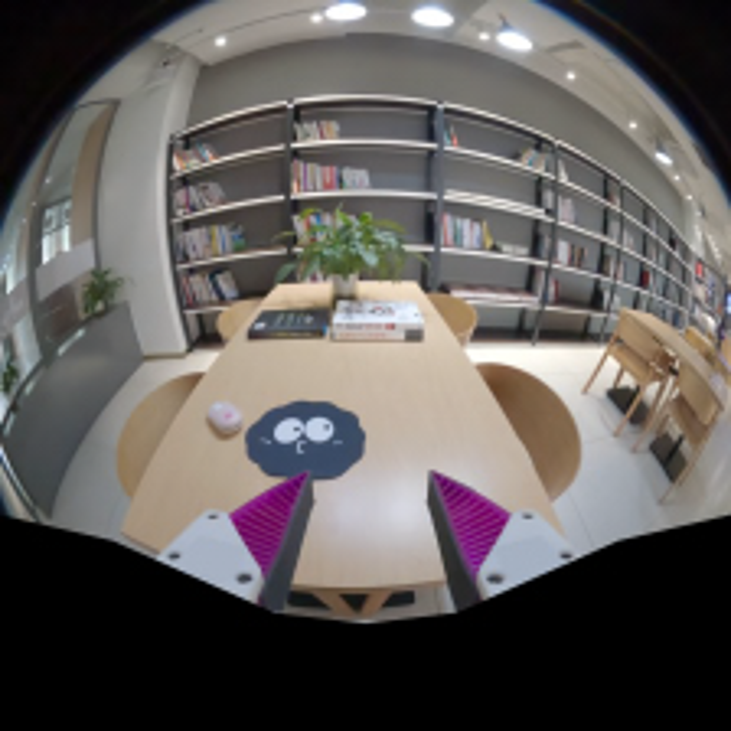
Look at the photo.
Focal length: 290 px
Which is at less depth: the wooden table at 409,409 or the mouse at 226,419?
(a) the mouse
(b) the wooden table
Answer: (a)
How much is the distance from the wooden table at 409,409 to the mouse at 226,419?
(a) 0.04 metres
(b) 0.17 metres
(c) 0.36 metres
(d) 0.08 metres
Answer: (c)
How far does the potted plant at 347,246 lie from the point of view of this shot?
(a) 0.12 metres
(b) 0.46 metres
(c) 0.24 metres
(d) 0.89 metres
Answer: (d)
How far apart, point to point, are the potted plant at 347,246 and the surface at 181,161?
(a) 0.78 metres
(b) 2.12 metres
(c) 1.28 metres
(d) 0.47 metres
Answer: (b)
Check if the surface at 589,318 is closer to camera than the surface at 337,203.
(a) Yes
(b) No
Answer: (b)
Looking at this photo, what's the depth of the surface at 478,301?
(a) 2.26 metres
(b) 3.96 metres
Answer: (a)
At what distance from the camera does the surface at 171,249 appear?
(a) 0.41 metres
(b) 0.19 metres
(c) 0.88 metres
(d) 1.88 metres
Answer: (d)
